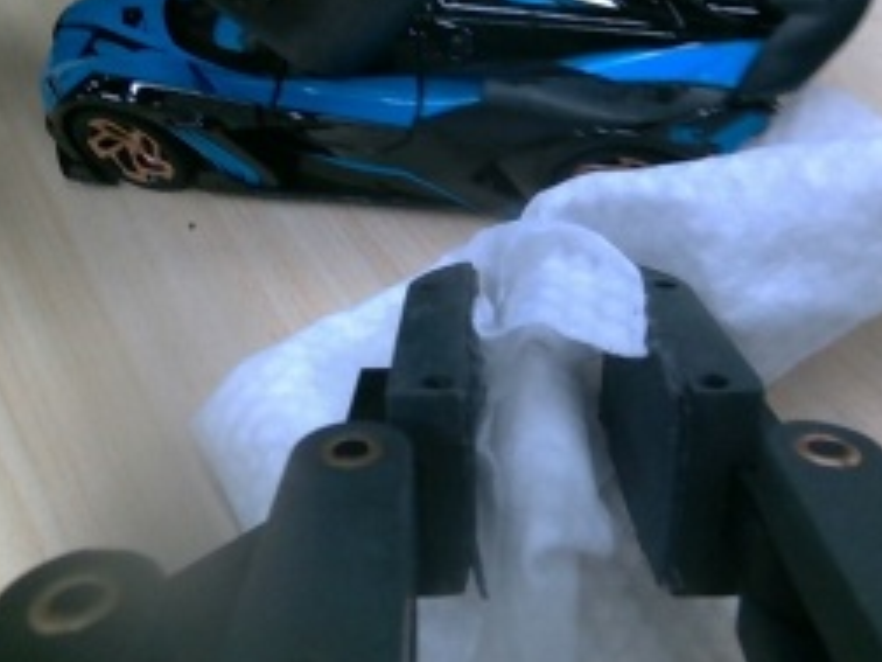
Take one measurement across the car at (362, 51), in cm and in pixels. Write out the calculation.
Real span ≈ 13.5 cm
Endpoints: (45, 69), (852, 25)
Apparent span = √((852 - 45)² + (69 - 25)²) = 808 px
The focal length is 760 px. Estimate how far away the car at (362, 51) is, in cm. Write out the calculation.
Distance = focal length × real span / apparent span = 760 × 13.5 / 808 = 12.7 cm
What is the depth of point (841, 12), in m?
0.107
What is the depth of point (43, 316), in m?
0.136
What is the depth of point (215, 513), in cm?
11.2
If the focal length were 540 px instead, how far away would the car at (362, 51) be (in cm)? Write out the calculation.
Distance = focal length × real span / apparent span = 540 × 13.5 / 808 = 9.0 cm
